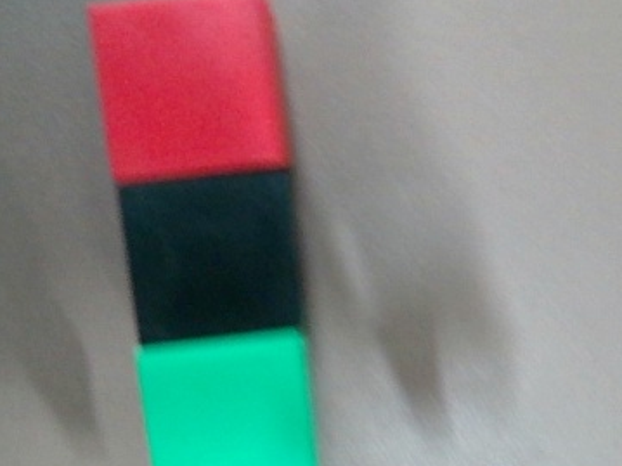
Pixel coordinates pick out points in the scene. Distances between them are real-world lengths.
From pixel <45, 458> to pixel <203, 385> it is 7 cm.
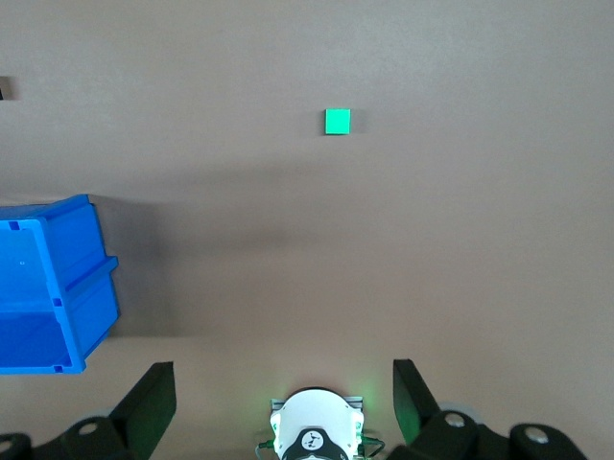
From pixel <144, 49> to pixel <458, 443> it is 62 cm.
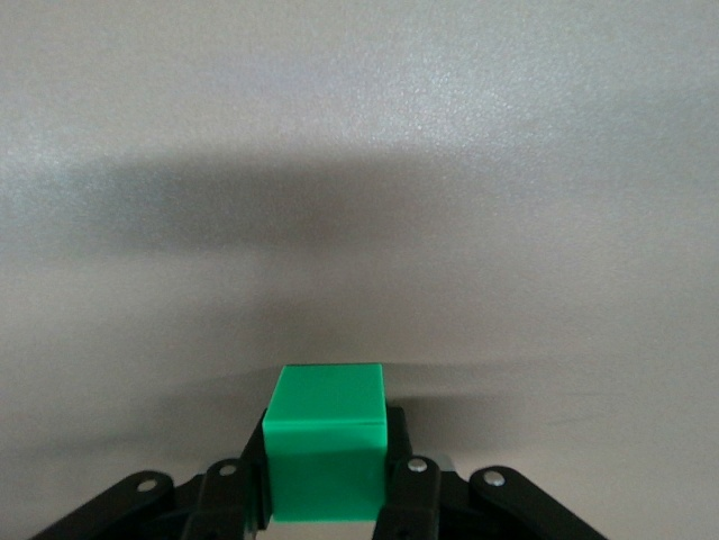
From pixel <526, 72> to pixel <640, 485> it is 16 cm.
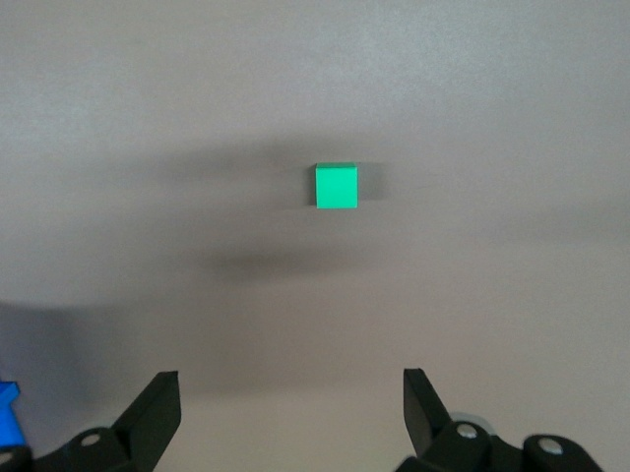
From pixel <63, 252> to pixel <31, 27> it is 21 cm.
